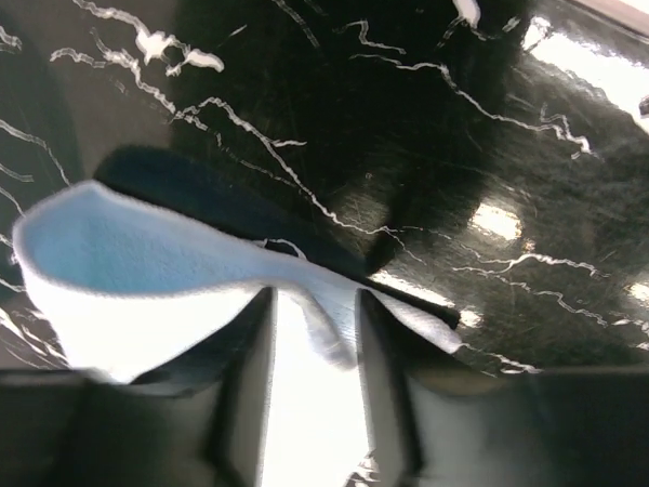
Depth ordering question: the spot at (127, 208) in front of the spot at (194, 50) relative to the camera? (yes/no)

No.

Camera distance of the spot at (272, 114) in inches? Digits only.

4.9

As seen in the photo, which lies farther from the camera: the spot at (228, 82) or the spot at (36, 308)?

spot at (36, 308)

